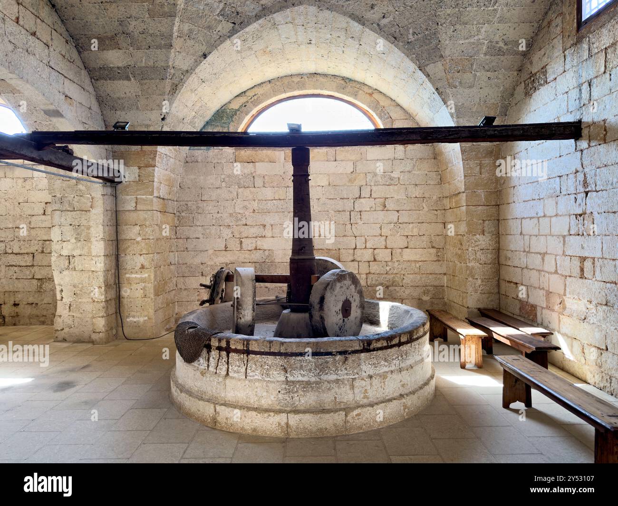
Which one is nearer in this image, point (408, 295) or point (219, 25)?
point (219, 25)

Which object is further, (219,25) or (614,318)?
(219,25)

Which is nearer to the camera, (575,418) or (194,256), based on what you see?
(575,418)

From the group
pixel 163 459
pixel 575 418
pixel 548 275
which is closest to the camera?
pixel 163 459

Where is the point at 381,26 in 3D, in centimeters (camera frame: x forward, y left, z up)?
(563, -100, 311)

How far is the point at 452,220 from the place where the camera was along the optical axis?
702 centimetres

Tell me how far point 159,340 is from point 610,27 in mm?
6742

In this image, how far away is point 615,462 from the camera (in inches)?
97.9

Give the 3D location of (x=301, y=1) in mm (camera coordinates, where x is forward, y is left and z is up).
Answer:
(5504, 99, 3369)

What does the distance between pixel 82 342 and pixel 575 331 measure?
262 inches

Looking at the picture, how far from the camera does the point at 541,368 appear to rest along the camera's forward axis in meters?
3.49

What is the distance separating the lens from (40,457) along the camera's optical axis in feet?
9.79

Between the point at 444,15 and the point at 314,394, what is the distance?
16.1 ft

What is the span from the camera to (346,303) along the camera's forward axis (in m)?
4.11

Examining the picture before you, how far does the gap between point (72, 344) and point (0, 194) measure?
3.56 meters

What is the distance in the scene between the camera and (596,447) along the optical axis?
2.70 metres

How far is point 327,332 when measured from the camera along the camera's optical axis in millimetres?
3844

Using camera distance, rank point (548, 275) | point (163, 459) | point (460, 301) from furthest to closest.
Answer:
point (460, 301), point (548, 275), point (163, 459)

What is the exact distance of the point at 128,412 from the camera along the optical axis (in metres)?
3.76

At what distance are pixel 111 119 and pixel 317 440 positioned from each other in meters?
5.51

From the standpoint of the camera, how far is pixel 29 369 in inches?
197

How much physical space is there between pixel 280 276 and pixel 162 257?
325cm

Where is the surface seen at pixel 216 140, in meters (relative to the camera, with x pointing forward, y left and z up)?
(4.32, 0.97, 1.18)
